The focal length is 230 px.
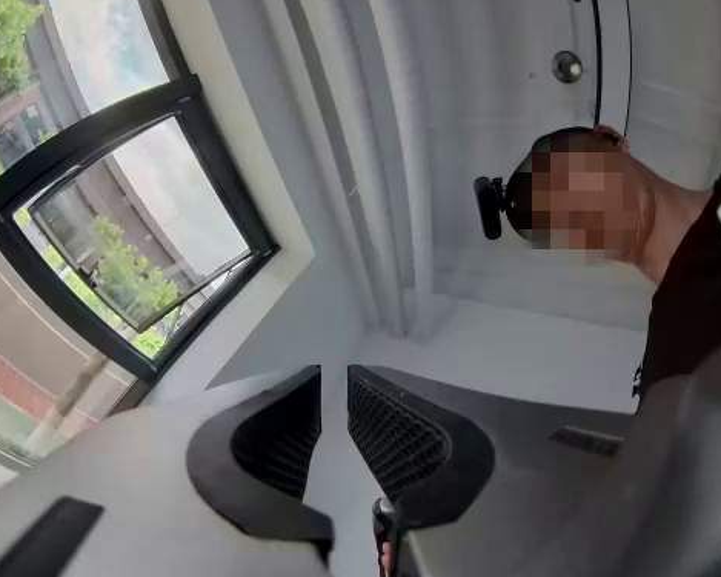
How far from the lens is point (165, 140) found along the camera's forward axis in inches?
26.42

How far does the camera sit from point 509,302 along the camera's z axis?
2032mm

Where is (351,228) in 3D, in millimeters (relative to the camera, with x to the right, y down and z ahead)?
(-48, -327, 1236)

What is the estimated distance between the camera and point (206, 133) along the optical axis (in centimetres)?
71.2

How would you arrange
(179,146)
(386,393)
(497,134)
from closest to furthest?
(386,393) → (179,146) → (497,134)

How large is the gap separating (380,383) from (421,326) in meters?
1.707

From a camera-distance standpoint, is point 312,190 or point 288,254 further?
point 288,254

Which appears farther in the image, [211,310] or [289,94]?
[211,310]

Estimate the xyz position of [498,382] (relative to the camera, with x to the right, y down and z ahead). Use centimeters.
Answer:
(101.2, 70.2, 157.4)

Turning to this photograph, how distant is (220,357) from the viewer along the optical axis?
32.01 inches

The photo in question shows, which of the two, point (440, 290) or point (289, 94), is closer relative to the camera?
point (289, 94)

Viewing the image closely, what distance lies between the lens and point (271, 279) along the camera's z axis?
108.2 centimetres

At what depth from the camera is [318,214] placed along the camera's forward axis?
3.634 ft

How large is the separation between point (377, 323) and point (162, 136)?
1.916 m

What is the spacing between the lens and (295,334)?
115.5 centimetres

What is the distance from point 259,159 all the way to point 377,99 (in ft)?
1.734

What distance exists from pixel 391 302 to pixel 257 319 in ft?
3.045

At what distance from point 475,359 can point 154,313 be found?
214.9 cm

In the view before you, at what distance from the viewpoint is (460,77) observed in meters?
1.154

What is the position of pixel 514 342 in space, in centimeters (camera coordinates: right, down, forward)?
(123.6, 45.7, 173.5)

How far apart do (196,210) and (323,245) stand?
2.234 feet

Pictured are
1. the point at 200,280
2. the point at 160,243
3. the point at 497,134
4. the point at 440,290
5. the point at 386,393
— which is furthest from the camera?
the point at 440,290

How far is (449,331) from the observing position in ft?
6.346
